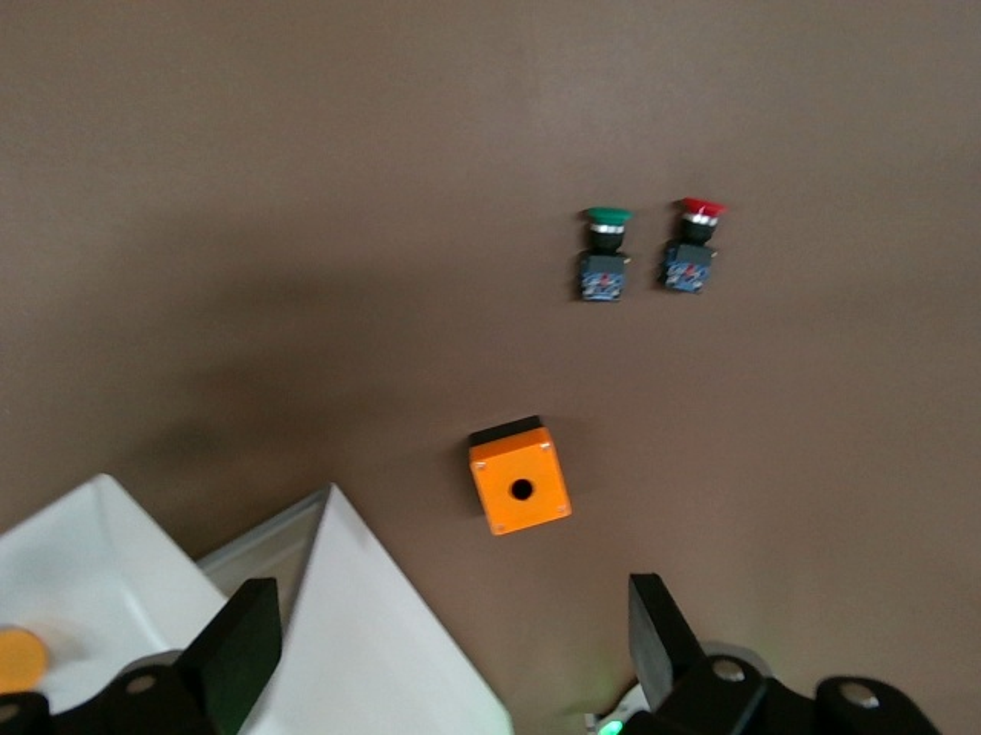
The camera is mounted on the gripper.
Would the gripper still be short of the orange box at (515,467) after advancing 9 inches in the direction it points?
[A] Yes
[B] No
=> [A]
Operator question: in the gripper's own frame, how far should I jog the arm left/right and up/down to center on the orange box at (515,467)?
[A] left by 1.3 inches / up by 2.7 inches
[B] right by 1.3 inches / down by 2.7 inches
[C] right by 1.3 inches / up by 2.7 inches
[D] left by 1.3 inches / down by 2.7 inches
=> [B]
